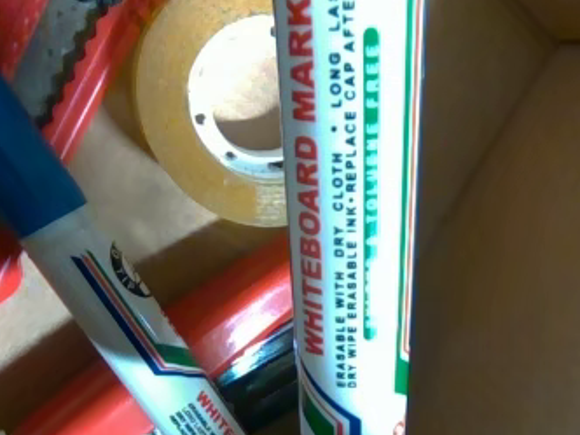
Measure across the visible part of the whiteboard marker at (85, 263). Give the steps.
True size: about 1.4 cm
Edges: (53, 287), (112, 243)
Size in pixels = sqrt((112 - 53)^2 + (287 - 243)^2) = 74 px
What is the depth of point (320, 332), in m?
0.07
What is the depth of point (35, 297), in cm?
13.3
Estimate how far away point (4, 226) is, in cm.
11.8
